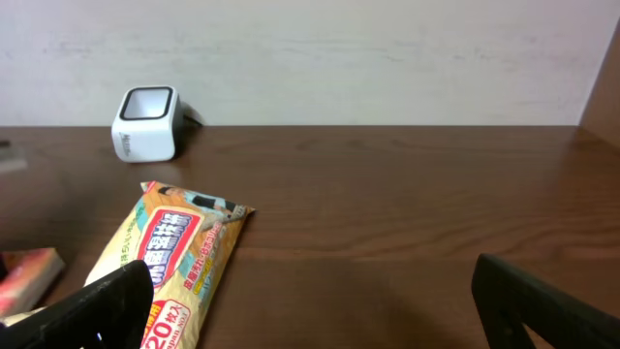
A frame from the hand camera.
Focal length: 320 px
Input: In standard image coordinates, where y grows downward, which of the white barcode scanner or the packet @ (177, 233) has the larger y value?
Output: the packet
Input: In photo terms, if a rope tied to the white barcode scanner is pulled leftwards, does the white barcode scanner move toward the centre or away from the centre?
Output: away from the centre
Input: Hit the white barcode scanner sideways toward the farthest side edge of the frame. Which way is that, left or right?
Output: right
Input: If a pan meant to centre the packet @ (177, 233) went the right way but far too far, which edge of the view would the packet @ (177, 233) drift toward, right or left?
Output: right
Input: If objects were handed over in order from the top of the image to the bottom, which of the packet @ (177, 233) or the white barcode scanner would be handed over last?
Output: the packet
